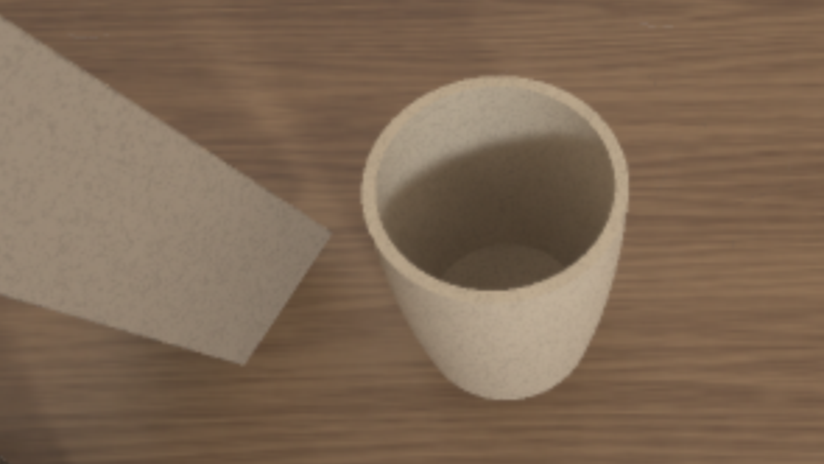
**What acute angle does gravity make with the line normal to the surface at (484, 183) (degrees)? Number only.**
84

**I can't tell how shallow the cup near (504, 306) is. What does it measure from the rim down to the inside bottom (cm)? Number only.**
6.8

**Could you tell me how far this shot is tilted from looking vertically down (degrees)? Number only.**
30

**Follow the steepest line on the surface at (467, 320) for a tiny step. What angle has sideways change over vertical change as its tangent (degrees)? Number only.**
2

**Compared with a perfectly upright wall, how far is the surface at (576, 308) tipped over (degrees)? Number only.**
3

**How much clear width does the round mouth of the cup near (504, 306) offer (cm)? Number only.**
5.5

